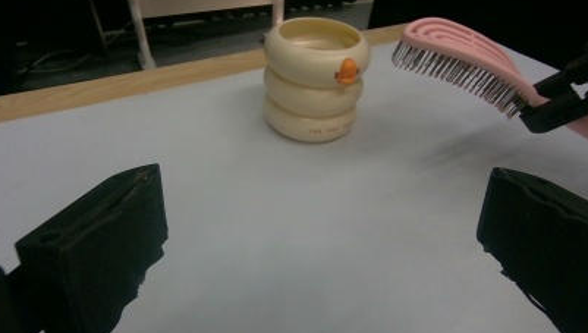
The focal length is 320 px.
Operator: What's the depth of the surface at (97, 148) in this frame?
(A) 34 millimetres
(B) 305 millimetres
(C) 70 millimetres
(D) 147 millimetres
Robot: (B)
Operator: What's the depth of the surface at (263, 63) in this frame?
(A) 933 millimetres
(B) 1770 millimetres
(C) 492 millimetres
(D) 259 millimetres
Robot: (C)
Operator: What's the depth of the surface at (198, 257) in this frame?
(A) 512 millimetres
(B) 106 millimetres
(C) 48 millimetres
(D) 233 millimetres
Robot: (D)
